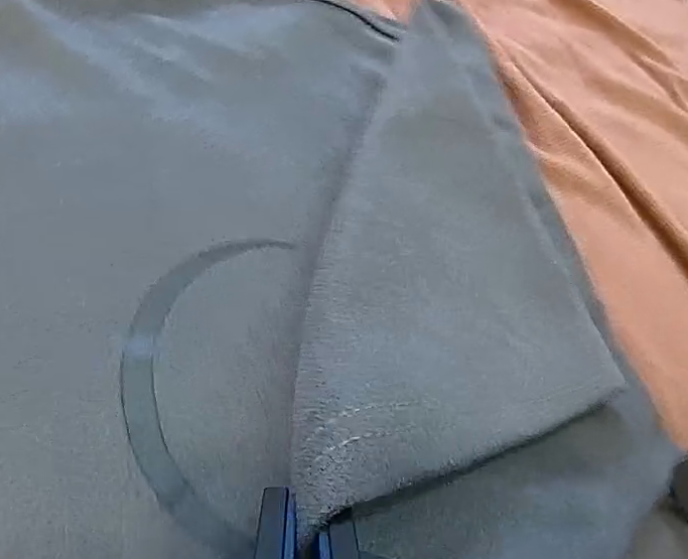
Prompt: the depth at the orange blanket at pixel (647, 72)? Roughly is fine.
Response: The depth is 34 centimeters.

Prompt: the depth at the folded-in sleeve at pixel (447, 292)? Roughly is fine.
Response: The depth is 17 centimeters.

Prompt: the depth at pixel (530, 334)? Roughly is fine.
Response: The depth is 17 centimeters.

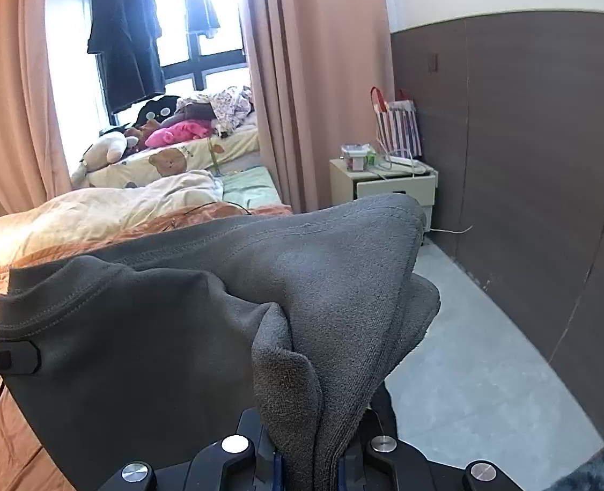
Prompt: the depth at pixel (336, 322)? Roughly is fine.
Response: The depth is 10 centimeters.

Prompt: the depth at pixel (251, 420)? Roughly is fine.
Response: The depth is 9 centimeters.

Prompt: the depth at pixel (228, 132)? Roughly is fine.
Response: The depth is 168 centimeters.

